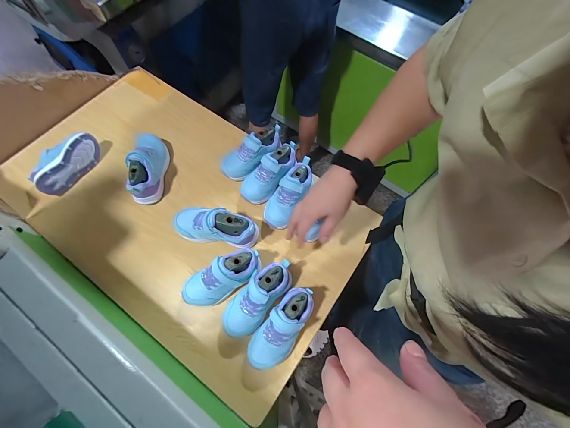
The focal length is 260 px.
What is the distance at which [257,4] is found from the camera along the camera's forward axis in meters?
0.765

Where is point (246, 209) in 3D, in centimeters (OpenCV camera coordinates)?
(-8.7, -1.1, 59.6)

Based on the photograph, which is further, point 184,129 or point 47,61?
point 47,61

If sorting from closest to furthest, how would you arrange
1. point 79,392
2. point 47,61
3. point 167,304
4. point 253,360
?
1. point 79,392
2. point 253,360
3. point 167,304
4. point 47,61

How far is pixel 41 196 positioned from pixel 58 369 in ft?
1.371

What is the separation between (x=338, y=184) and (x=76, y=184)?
0.593 metres

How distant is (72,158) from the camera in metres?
0.582

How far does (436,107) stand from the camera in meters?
0.331

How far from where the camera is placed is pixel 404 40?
1.043m

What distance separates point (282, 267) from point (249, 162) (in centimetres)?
25.5

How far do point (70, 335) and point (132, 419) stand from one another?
0.148 metres

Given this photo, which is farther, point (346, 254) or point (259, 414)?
point (346, 254)

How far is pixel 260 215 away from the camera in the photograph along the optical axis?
586 millimetres

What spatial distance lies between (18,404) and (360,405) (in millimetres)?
331

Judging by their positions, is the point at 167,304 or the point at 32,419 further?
the point at 167,304

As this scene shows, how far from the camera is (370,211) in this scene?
58.5 centimetres

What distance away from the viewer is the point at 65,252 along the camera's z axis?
0.536 meters

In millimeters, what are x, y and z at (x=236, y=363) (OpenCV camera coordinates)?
(-87, 271, 475)

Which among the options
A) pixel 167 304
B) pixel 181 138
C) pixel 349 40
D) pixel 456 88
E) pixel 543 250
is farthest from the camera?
pixel 349 40

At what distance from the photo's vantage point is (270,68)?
940 mm

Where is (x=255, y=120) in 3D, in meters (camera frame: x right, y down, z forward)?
(-0.125, -0.398, 1.121)

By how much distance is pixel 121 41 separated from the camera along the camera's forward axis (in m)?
0.947

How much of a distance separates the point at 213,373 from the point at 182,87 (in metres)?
1.429
